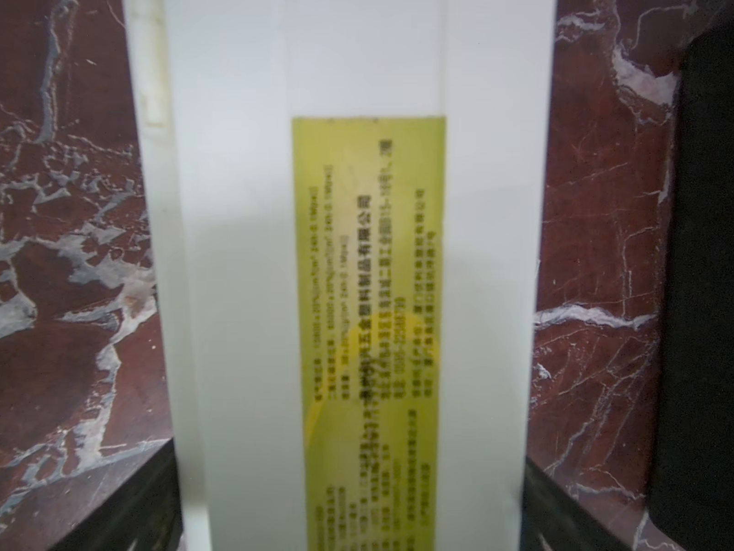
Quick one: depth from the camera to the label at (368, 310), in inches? About 2.6 inches.
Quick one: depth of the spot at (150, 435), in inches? About 5.6 inches.
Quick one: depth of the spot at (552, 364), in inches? About 8.7 inches.
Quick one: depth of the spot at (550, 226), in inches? About 8.3 inches.
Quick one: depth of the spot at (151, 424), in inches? About 5.5 inches.
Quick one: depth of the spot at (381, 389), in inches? About 2.7 inches.
